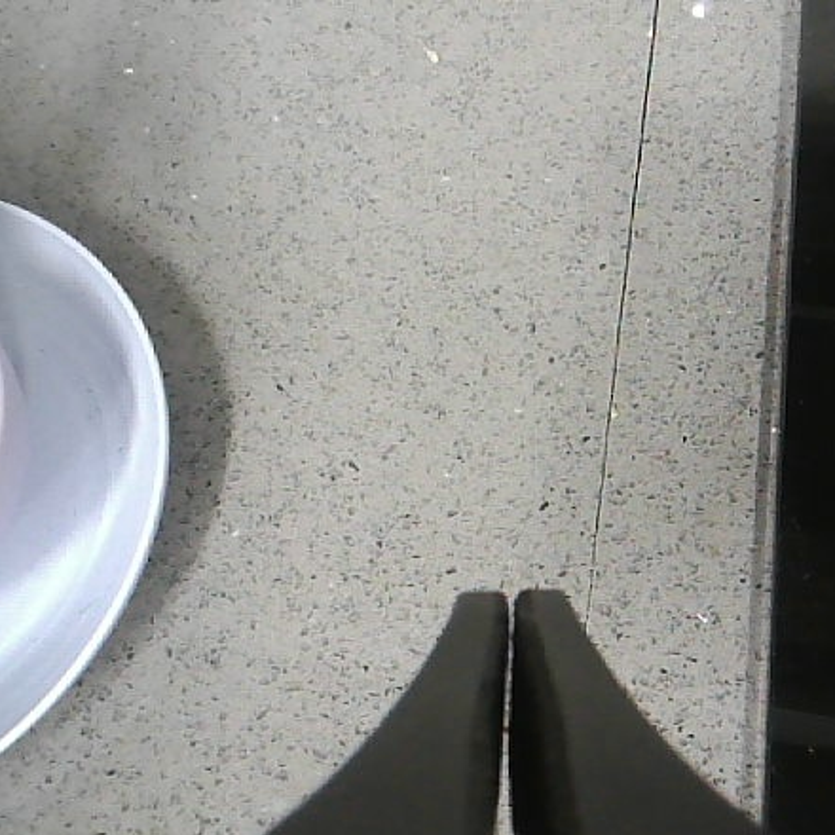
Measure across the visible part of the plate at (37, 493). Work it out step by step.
True size ≈ 17.4 cm
Endpoints: (37, 217), (37, 720)
Size in the image = 720 - 217 = 503 px
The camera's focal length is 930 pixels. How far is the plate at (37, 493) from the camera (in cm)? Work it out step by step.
Depth = focal length · true size / size in the image = 930 · 17.4 / 503 = 32.2 cm
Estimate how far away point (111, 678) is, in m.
0.310
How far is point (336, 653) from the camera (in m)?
0.311
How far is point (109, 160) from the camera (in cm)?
38.6
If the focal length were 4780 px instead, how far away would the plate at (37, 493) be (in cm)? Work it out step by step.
Depth = focal length · true size / size in the image = 4780 · 17.4 / 503 = 165.4 cm
